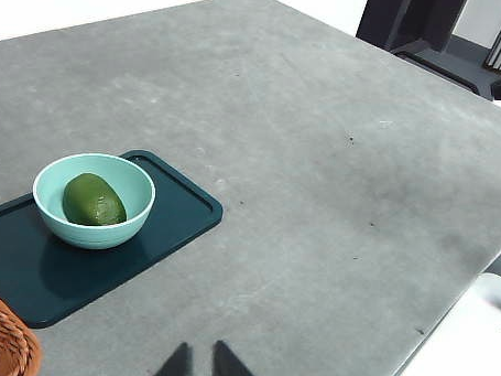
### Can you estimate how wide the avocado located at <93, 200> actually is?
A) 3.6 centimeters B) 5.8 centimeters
B

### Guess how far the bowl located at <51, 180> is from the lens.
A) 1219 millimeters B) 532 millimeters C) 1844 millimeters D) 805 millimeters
B

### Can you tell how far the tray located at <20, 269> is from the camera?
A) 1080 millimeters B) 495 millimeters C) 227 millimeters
B

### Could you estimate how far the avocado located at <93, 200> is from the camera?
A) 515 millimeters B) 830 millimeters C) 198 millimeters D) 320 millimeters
A

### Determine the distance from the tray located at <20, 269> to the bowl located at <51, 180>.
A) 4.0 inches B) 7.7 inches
A

